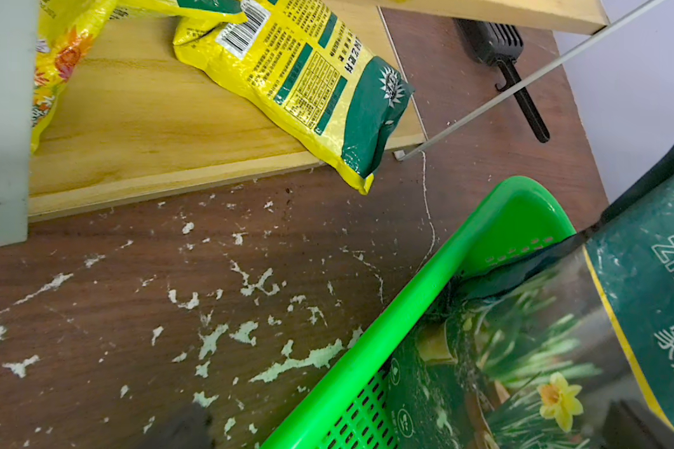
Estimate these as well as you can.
- Which way and how far, on each of its three axes, should the hand travel to reach the yellow bag at (x=291, y=61), in centimeters? Answer in a sentence.
- I can touch the yellow bag at (x=291, y=61) with my fingertips by moving 7.2 centimetres left, 2.7 centimetres up and 22.3 centimetres forward.
